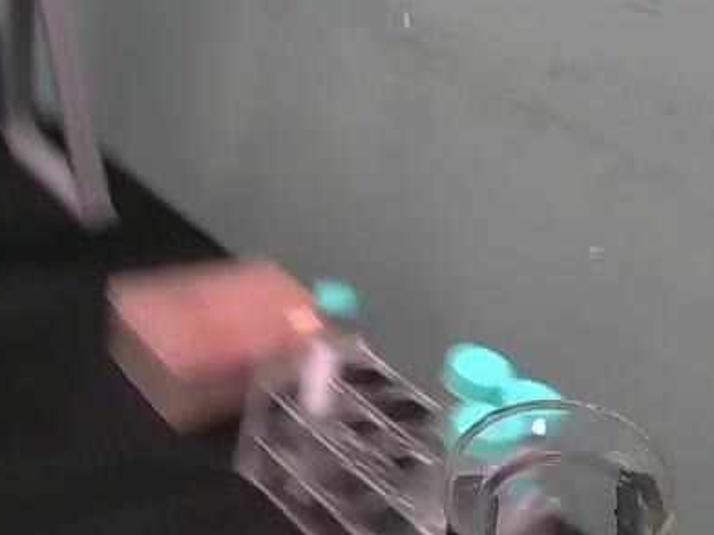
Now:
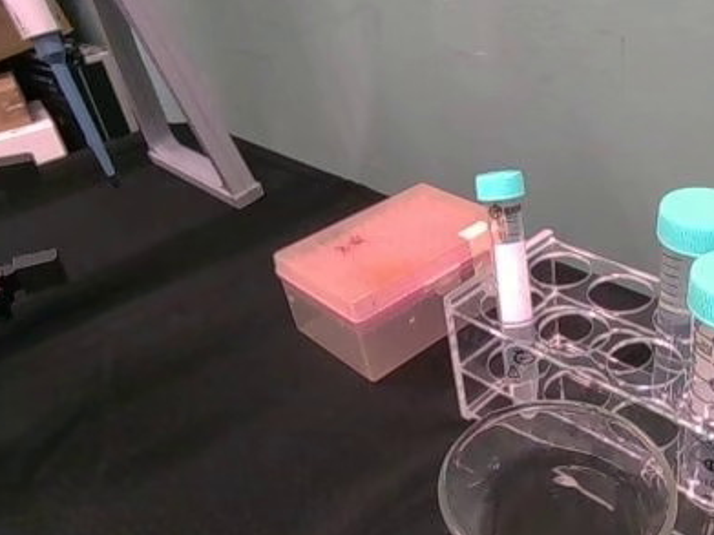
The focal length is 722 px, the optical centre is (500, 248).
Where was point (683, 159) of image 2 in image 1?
[502, 302]
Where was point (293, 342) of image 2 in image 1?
[99, 362]
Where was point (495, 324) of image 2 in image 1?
[295, 407]
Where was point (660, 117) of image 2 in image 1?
[493, 261]
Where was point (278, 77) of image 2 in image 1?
[159, 100]
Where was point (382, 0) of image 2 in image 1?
[286, 74]
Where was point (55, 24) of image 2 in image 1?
out of view
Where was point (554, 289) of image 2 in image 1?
[354, 391]
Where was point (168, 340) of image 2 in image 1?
out of view
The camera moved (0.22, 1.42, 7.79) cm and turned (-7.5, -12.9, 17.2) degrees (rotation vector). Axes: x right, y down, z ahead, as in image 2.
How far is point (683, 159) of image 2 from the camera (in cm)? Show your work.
In image 1: (502, 302)
Lens distortion: small
With the camera's turn undone = (502, 302) rotated by (7.5, 12.9, -17.2) degrees = (667, 181)
Disparity in y = 181 - 159 = 22 px
Pixels from centre = 181 - 248 = -67 px
Depth = (focal length * move down - pixels from centre * move ahead) / disparity = (722 * 1.42 - (-67) * 7.79) / 22 = (1025.24 - (-521.93)) / 22 = 1547.17 / 22 = 70.3 cm
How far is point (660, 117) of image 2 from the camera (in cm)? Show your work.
In image 1: (493, 261)
Lens distortion: small
With the camera's turn undone = (493, 261) rotated by (7.5, 12.9, -17.2) degrees = (646, 143)
Disparity in y = 143 - 117 = 26 px
Pixels from centre = 143 - 248 = -105 px
Depth = (focal length * move down - pixels from centre * move ahead) / disparity = (722 * 1.42 - (-105) * 7.79) / 26 = (1025.24 - (-817.95)) / 26 = 1843.19 / 26 = 70.9 cm
